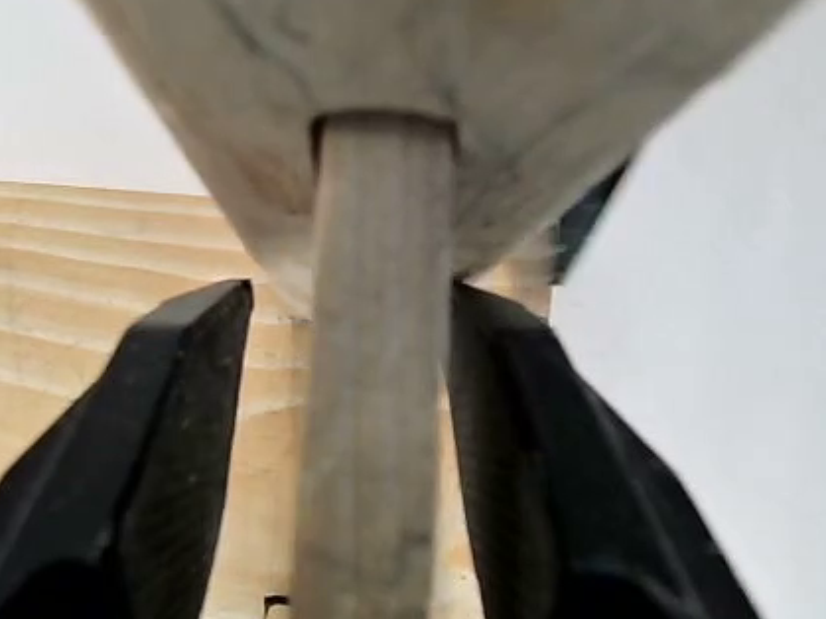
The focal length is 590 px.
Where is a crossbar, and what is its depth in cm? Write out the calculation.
Pixel: (371, 487)
Edges: (309, 387), (439, 394)
Apparent span = sqrt((439 - 309)^2 + (394 - 387)^2) = 130 px
True span ≈ 1.3 cm
Depth = focal length * true span / apparent span = 590 * 1.3 / 130 = 5.9 cm
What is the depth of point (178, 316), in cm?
7.8
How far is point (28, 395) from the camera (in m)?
0.164
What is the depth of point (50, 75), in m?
0.189
